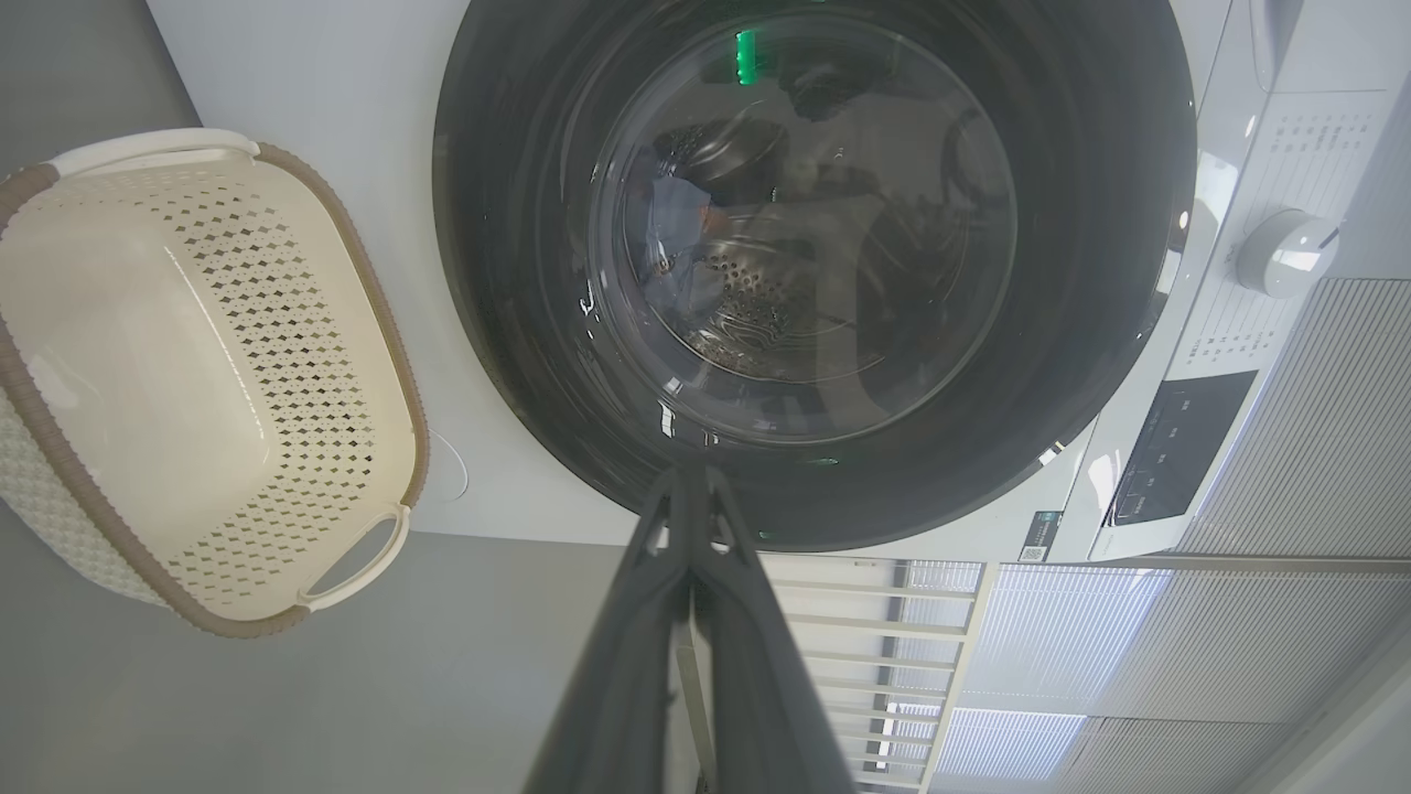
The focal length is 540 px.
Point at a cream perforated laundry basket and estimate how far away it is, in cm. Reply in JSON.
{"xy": [213, 426], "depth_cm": 41.5}
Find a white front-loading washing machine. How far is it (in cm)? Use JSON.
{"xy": [816, 244], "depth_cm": 40.9}
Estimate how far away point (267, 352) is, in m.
0.43
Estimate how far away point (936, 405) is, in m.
0.39
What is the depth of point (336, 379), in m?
0.45
